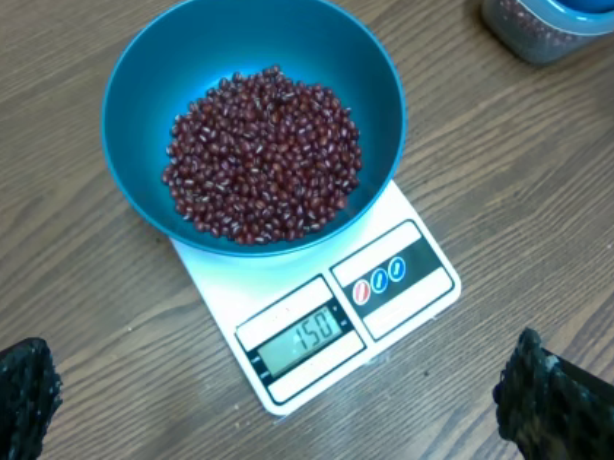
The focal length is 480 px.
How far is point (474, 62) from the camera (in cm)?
39.8
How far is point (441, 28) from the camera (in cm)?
40.9
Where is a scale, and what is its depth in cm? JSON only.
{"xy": [312, 307], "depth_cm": 30.9}
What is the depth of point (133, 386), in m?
0.309
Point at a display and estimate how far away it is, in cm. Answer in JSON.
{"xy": [283, 351], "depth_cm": 30.2}
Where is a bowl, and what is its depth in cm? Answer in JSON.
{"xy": [245, 28], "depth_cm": 31.3}
